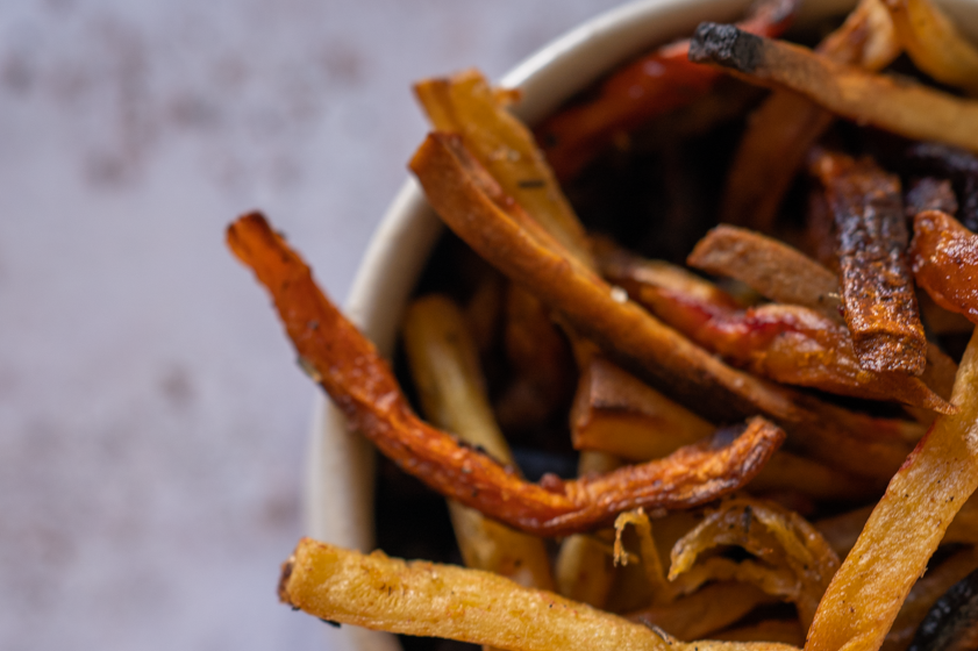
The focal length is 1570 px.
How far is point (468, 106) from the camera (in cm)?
18.7
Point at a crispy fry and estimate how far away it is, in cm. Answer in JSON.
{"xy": [645, 649], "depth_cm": 16.8}
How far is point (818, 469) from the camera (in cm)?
18.1
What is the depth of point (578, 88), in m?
0.20
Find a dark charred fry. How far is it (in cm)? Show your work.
Location: (451, 455)
Edges: (231, 250), (708, 501)
Apparent size = √((708 - 231)² + (501 - 250)²) = 539 px
Real size ≈ 6.2 cm
Depth = focal length · real size / apparent size = 1570 · 6.2 / 539 = 18.1 cm
